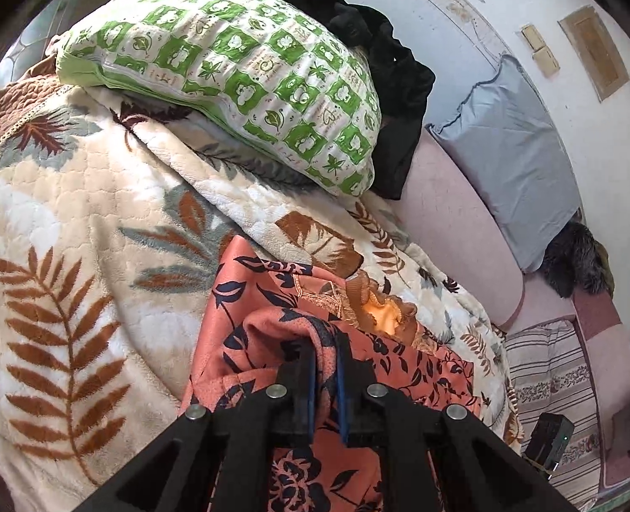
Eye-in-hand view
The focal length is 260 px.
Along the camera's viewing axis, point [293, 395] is 0.078m out.
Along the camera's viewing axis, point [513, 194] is 0.545m out.
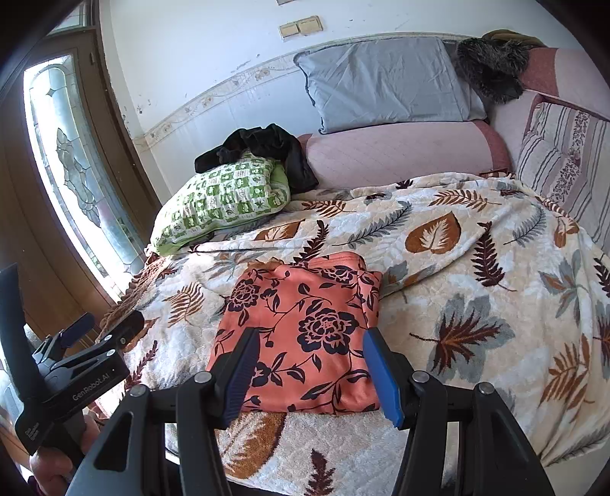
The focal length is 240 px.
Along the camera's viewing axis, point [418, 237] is 0.458m out.
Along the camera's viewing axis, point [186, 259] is 0.688m out.
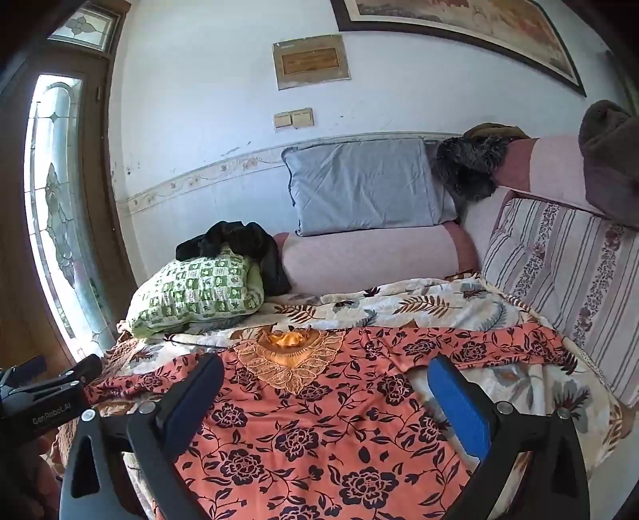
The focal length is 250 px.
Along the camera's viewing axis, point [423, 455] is 0.278m out.
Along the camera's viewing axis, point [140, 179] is 0.971m out.
